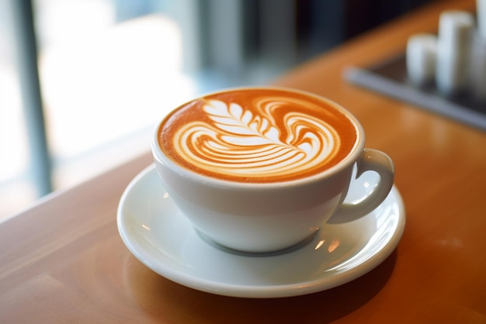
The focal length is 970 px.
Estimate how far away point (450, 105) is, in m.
0.725
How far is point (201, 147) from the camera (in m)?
0.532
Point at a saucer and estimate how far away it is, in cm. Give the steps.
Location: (252, 272)
Opposite edges: (122, 237), (390, 253)
Size in pixels = sqrt((390 - 122)^2 + (253 - 237)^2) = 268 px
Physical size: about 14.7 cm
Depth = focal length * physical size / size in pixels = 970 * 14.7 / 268 = 53.2 cm
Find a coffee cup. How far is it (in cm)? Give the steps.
Location: (265, 166)
Opposite edges: (154, 159), (391, 175)
Size in pixels = sqrt((391 - 154)^2 + (175 - 159)^2) = 238 px
Physical size: about 12.9 cm
Depth = focal length * physical size / size in pixels = 970 * 12.9 / 238 = 52.6 cm
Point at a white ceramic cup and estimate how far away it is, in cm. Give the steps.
Location: (273, 200)
Opposite edges: (180, 209), (392, 184)
Size in pixels = sqrt((392 - 180)^2 + (209 - 184)^2) = 213 px
Physical size: about 11.2 cm
Depth = focal length * physical size / size in pixels = 970 * 11.2 / 213 = 51.0 cm
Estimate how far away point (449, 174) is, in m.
0.641
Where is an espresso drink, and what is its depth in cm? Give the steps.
Location: (257, 135)
Opposite edges: (157, 135), (356, 135)
Size in pixels = 356 - 157 = 199 px
Physical size: about 11.2 cm
Depth = focal length * physical size / size in pixels = 970 * 11.2 / 199 = 54.6 cm
